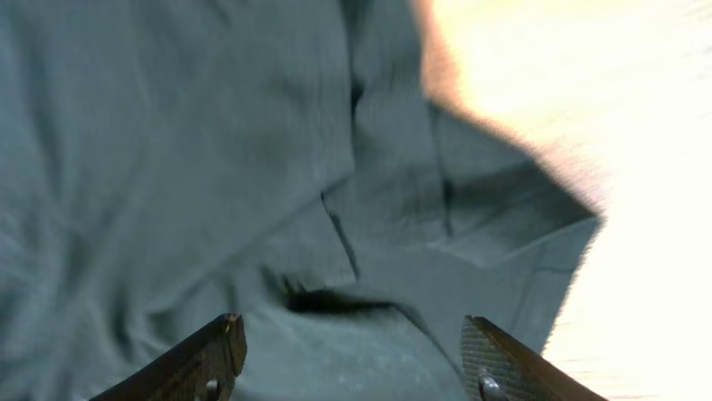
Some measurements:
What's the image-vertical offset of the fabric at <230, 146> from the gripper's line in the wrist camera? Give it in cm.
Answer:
up by 0.9
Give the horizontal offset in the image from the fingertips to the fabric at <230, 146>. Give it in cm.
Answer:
left by 7.6
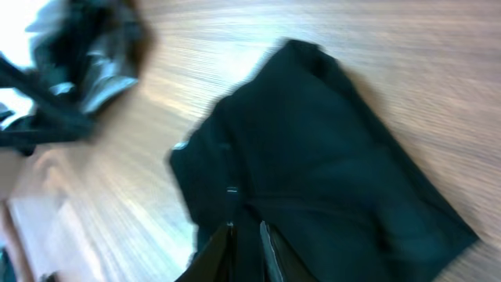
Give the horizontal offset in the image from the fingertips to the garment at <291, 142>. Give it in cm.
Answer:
right by 3.4
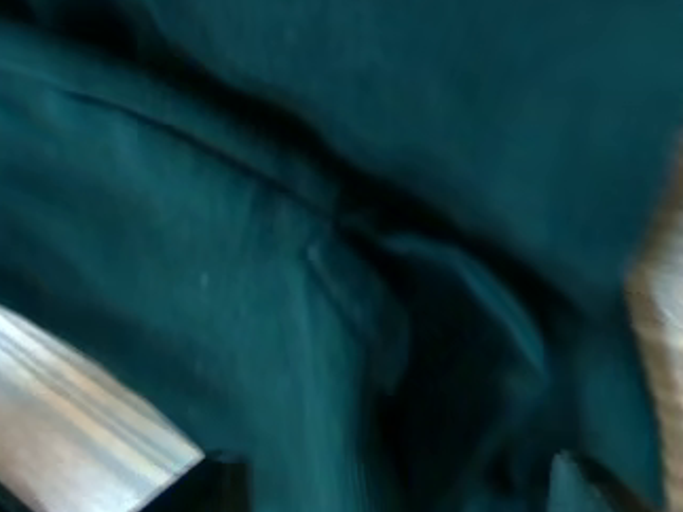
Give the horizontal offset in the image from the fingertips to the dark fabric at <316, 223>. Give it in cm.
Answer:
left by 1.8
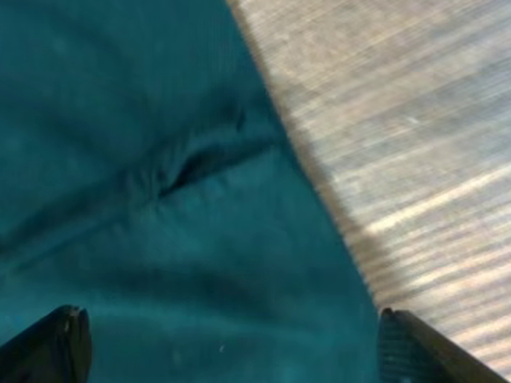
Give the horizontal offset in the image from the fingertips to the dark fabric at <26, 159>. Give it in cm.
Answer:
left by 8.3
